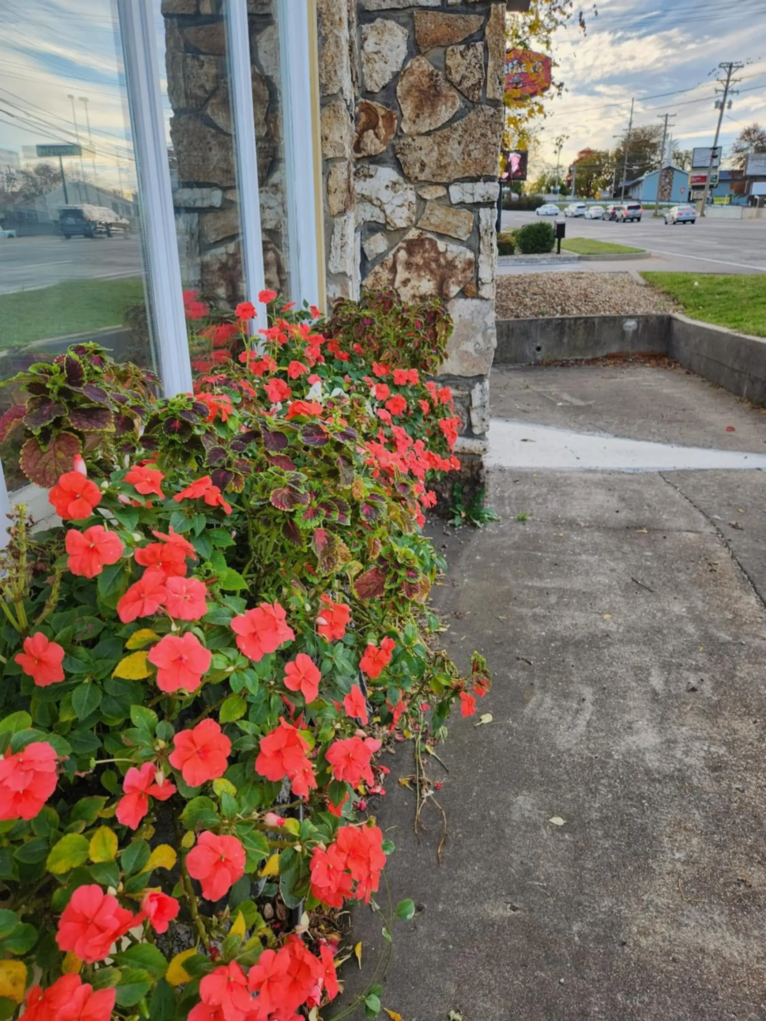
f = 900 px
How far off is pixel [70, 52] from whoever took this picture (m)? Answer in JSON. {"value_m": 2.41}
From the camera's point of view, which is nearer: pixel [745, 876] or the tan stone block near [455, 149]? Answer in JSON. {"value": "pixel [745, 876]"}
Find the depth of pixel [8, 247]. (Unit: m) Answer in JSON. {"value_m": 2.35}
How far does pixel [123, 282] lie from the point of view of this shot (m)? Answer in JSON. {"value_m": 2.55}
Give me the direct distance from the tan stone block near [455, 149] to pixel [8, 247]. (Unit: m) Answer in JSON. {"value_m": 1.86}
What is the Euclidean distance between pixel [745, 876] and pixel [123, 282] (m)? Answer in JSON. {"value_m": 2.44}
